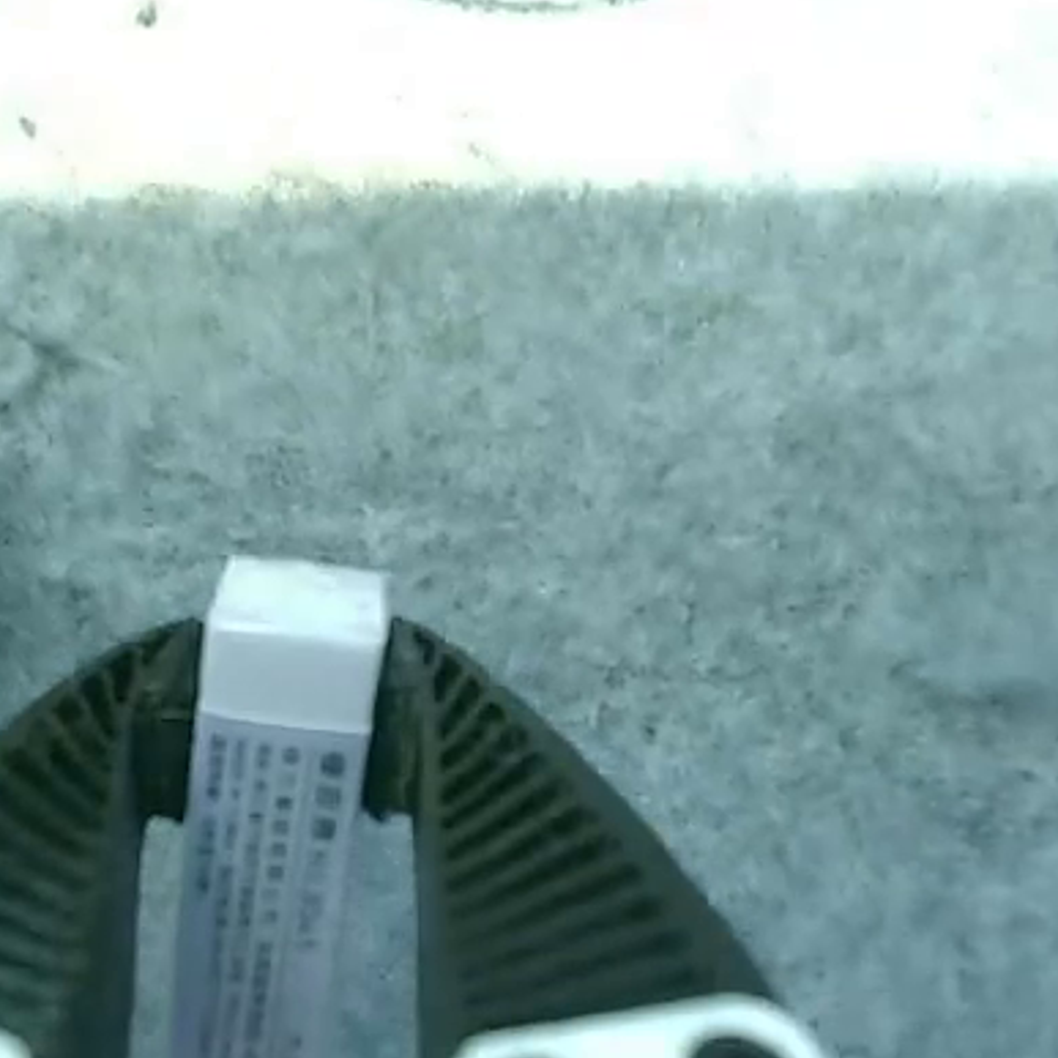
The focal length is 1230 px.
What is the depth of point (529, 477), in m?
0.195
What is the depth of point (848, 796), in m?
0.183
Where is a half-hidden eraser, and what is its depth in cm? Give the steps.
Location: (263, 837)
Endpoints: (186, 813), (351, 836)
Size in the image = √((351 − 186)² + (836 − 813)²) = 167 px
Real size ≈ 1.6 cm
Depth = focal length × real size ÷ size in the image = 1230 × 1.6 ÷ 167 = 11.8 cm
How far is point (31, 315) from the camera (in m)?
0.210
